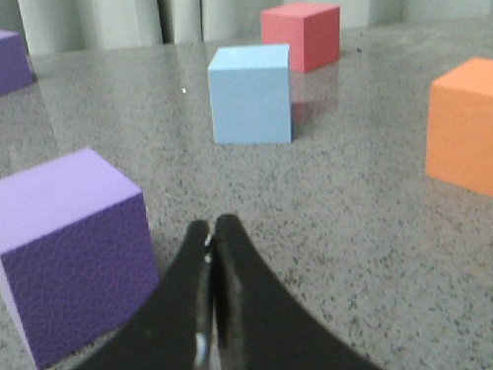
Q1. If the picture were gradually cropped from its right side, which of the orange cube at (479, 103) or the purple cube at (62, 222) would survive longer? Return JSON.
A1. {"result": "the purple cube"}

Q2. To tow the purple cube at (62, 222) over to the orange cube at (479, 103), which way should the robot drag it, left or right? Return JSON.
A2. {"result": "right"}

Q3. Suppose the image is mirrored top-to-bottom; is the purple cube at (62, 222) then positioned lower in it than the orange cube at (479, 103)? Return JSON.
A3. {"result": "no"}

